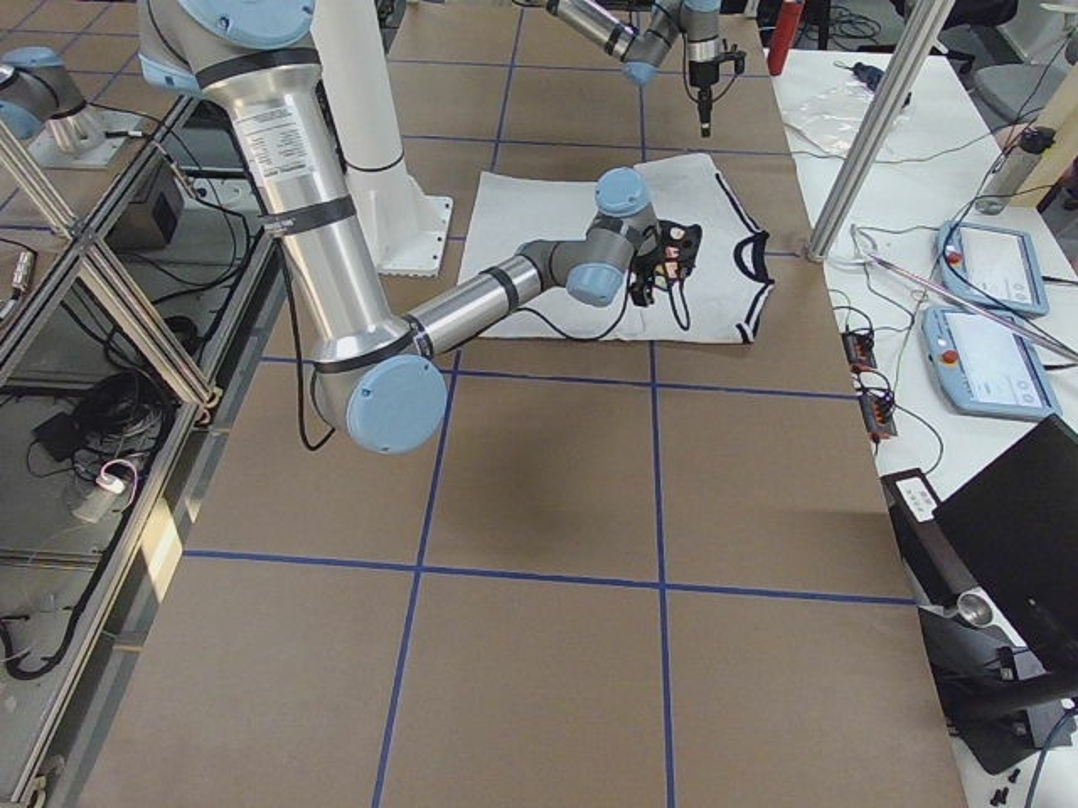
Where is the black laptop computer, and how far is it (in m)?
(1009, 531), 0.882 m
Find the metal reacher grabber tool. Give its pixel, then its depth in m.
(864, 246), 1.621 m
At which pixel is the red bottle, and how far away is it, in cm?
(785, 27), 199.8 cm
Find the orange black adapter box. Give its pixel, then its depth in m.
(858, 345), 1.384 m
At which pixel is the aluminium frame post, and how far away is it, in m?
(915, 34), 1.028 m
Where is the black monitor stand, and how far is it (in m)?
(999, 699), 0.907 m
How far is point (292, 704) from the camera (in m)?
0.91
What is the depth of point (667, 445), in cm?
115.6
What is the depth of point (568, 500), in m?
1.09
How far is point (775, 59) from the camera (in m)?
2.07
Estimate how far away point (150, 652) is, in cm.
94.9
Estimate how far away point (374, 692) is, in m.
0.92
